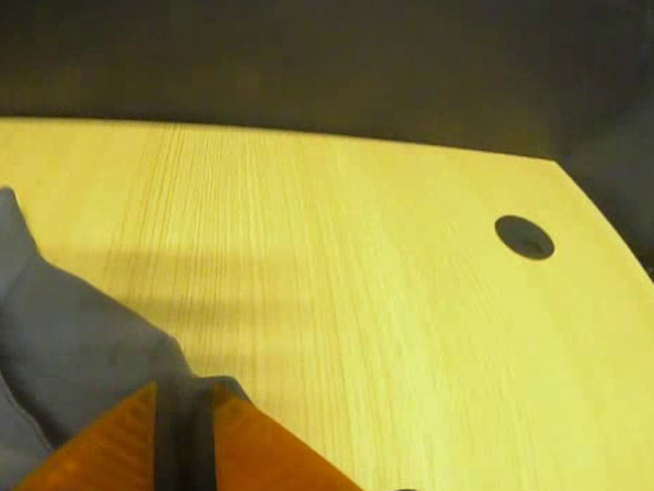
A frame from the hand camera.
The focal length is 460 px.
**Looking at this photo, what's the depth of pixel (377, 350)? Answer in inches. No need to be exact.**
Somewhere near 9 inches.

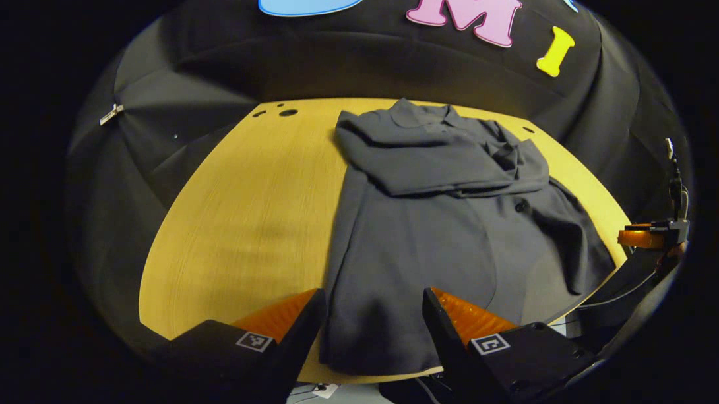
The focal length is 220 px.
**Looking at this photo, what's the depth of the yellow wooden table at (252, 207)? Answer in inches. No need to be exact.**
Somewhere near 10 inches.

